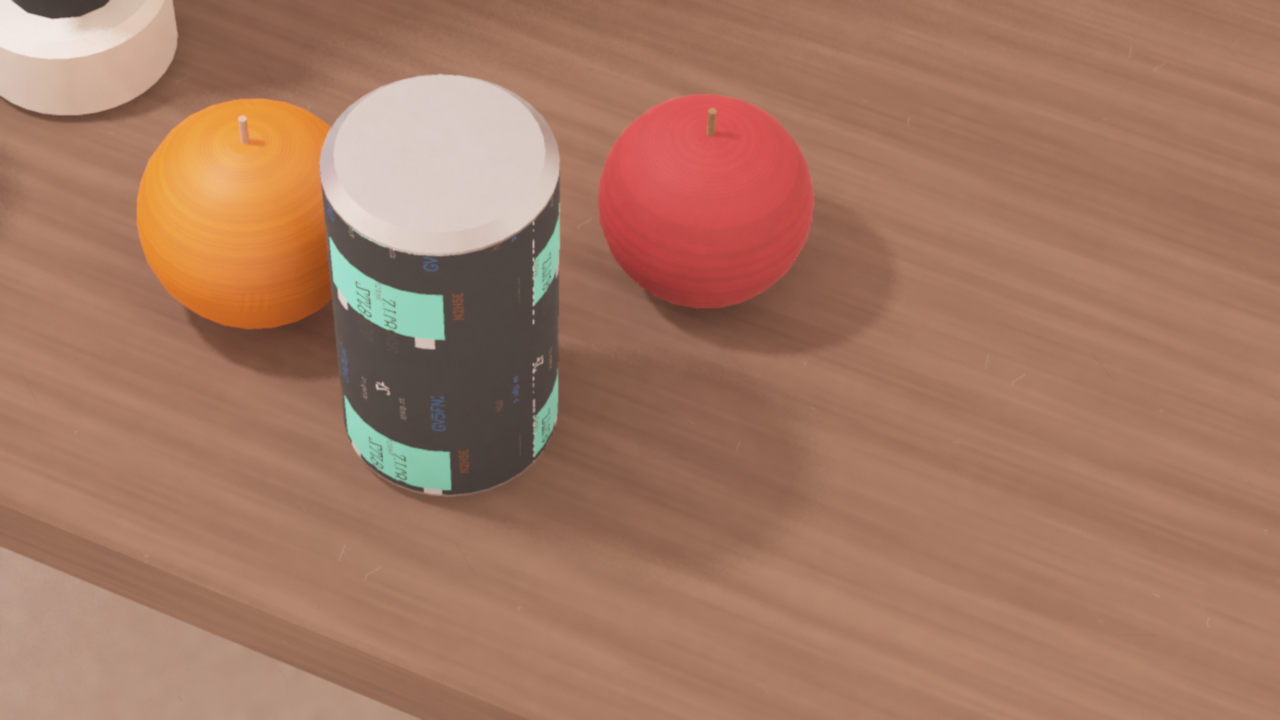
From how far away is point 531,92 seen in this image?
92.0 centimetres

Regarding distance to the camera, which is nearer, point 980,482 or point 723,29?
point 980,482

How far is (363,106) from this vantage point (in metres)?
0.748

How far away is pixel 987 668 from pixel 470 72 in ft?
0.931

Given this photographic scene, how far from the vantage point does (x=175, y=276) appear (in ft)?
2.684

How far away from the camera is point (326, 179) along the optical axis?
73.4cm

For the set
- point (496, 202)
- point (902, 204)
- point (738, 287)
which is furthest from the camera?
point (902, 204)

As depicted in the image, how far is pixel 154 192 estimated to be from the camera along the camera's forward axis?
0.816 meters

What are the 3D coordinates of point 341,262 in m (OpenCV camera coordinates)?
(-0.083, -0.027, 0.746)

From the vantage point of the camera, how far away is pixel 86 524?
2.645 feet

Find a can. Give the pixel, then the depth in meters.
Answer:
(444, 281), 0.731 meters

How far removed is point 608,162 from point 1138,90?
204 millimetres

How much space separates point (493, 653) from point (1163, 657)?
0.643 ft

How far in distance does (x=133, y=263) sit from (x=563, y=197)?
0.142 meters

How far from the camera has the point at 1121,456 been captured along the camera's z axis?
833 millimetres

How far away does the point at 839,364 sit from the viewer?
33.53 inches

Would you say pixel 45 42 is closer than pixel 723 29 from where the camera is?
Yes

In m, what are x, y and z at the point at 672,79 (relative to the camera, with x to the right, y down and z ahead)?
(0.011, -0.096, 0.925)
